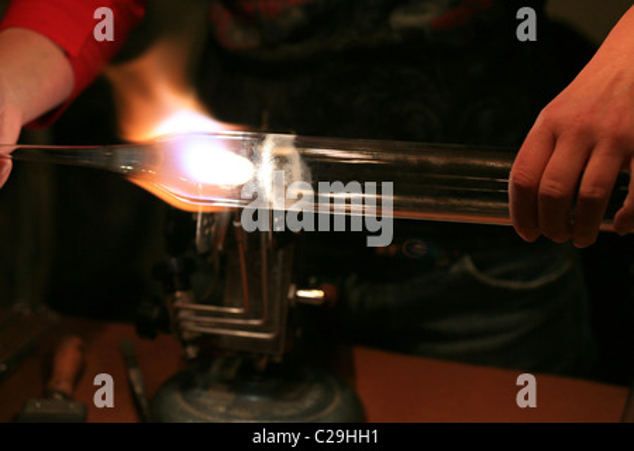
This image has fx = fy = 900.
[request] The tool handle located at x=65, y=368 and the tool on table located at x=59, y=388: distance (centimetres)? Tell me briefly.
[reply] Best guess: 3.7cm.
[request] The spot at pixel x=274, y=179 and the spot at pixel x=343, y=113: distance (centimetres)? Tell me briefly.
[reply] Best guess: 38.5cm.
[request] The spot at pixel x=603, y=59 and the spot at pixel x=378, y=167: distance (centimetres)? Tell me briefly.
[reply] Best guess: 18.4cm.
[request] Give me the range from the camera to the tool handle located at x=65, y=368. Answer in centimetres. Tell me briefly.
[reply] Roughly 96.1cm from the viewpoint.
[request] How far away does the tool on table located at x=59, y=388 sit from the point where this was shot (centimetres)? Answer in a sentence.
[reply] I'd say 92.8cm.
